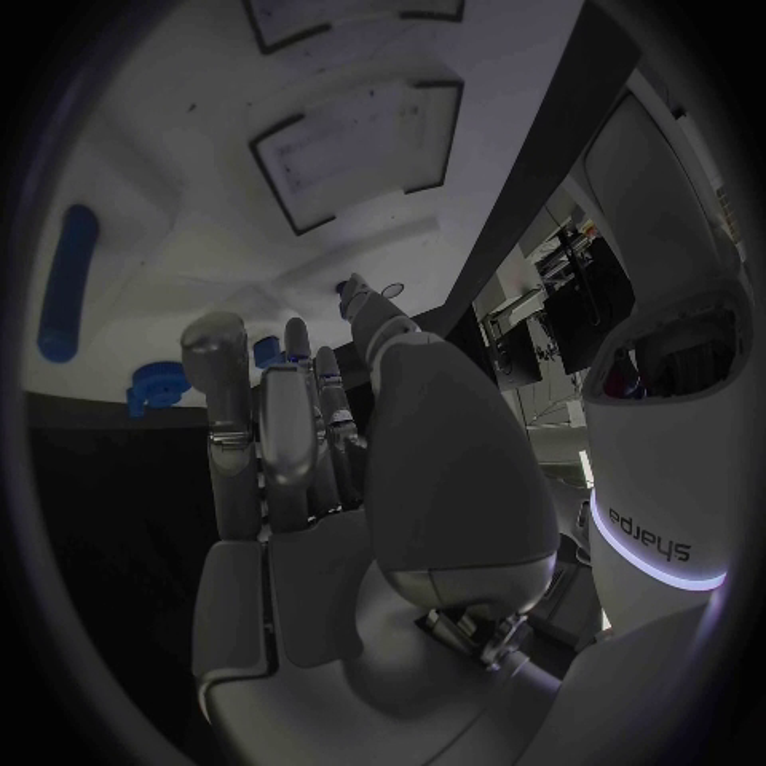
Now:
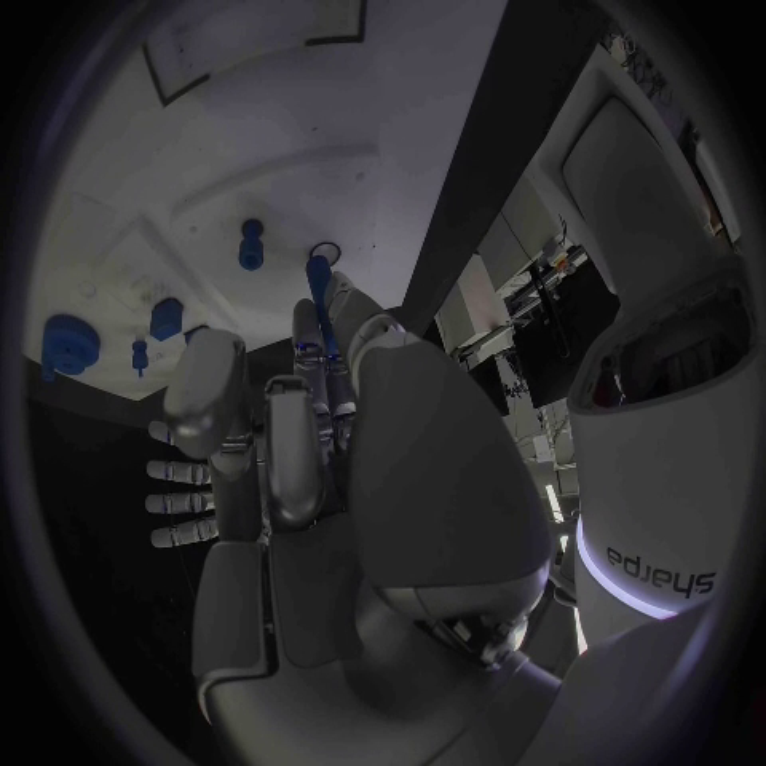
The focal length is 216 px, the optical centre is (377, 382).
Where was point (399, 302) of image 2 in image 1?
[442, 303]
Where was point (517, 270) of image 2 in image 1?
[547, 236]
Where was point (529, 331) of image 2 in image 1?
[560, 295]
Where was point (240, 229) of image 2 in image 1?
[334, 288]
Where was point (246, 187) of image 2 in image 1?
[342, 263]
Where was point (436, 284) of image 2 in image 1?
[473, 285]
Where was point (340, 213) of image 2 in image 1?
[407, 265]
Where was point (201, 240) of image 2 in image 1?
[301, 298]
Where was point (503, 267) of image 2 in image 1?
[533, 238]
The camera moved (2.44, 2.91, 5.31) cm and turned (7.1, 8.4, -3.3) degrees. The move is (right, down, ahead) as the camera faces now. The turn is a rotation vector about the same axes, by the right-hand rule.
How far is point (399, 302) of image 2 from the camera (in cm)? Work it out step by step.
Same point in image 1: (442, 303)
Lens distortion: too large to triangulate
Estimated depth ≈ 24.9 cm
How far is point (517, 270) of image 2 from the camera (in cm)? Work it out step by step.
Same point in image 1: (547, 236)
Lens distortion: too large to triangulate
Estimated depth ≈ 83.1 cm
